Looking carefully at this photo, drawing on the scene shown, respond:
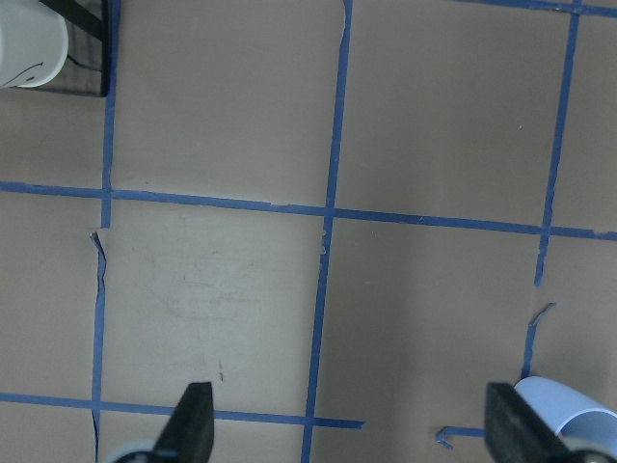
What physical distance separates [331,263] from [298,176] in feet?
0.34

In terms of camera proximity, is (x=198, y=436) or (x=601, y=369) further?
(x=601, y=369)

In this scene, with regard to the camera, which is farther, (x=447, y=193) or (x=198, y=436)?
(x=447, y=193)

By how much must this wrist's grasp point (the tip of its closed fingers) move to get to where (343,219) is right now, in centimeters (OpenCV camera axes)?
(2.3, -7.3, 33.0)

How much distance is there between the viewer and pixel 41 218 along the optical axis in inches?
19.03

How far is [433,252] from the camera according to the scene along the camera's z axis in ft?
1.63

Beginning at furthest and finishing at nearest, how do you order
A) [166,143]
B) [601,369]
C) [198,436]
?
[601,369], [166,143], [198,436]

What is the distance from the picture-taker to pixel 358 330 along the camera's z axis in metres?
0.50

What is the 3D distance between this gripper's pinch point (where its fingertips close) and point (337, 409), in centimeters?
37.9

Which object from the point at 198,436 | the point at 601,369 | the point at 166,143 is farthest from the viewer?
the point at 601,369

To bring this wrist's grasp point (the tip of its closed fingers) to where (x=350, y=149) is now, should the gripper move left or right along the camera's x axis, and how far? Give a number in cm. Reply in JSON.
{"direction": "right", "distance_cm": 3.0}

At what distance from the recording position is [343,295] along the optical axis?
0.50 meters

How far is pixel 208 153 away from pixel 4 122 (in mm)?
218

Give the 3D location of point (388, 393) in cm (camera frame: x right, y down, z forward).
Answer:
(8.9, 18.2, 51.0)

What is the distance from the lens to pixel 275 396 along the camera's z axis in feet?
1.67

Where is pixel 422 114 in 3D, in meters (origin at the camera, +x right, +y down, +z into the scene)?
(0.120, -0.128, 0.482)

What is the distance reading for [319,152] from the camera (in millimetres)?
484

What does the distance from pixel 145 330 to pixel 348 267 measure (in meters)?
0.24

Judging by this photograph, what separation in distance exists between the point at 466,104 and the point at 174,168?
321mm

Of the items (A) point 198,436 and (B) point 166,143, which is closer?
(A) point 198,436

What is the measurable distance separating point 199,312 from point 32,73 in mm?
276

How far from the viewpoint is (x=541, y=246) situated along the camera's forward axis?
49.8 cm

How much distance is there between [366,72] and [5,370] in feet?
1.70

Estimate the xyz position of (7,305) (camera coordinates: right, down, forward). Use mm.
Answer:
(-335, 79, 491)

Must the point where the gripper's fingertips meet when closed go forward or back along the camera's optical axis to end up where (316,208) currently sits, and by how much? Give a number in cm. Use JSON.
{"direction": "forward", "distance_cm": 32.9}

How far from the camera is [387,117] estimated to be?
0.48 m

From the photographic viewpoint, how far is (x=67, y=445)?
508 millimetres
